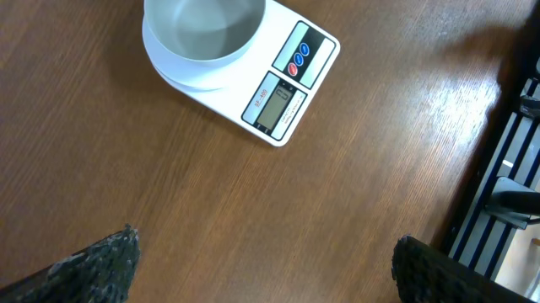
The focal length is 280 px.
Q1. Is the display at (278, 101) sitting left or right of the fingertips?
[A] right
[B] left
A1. A

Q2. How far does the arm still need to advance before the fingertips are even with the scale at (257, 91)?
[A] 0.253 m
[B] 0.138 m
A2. A

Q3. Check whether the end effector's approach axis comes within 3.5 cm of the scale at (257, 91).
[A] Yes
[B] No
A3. A

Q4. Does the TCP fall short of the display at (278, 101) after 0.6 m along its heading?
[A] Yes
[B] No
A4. B

